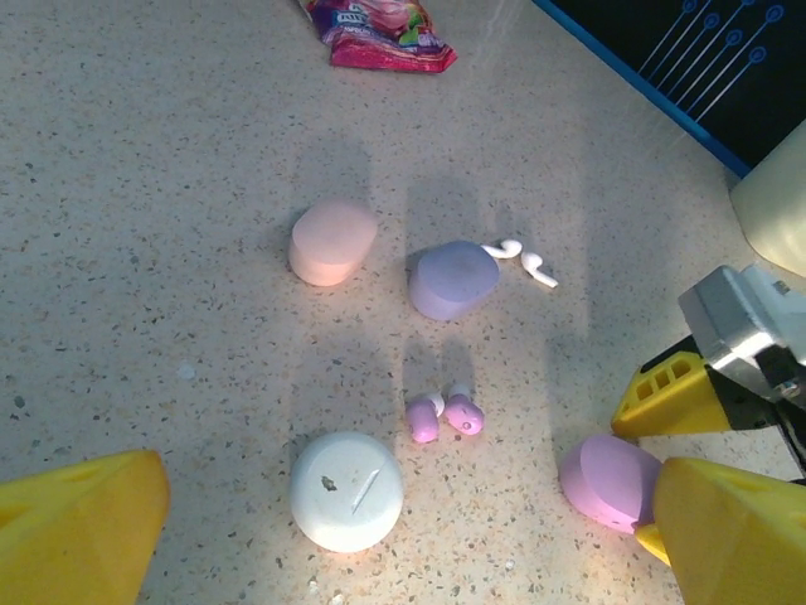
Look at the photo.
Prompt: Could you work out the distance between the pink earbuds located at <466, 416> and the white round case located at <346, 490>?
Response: 3.0 inches

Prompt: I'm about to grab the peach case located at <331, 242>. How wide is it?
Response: 1.7 inches

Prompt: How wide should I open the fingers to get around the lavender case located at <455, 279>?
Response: 1.7 inches

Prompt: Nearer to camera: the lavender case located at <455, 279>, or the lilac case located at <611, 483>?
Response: the lilac case

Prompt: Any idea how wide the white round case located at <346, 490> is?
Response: 1.8 inches

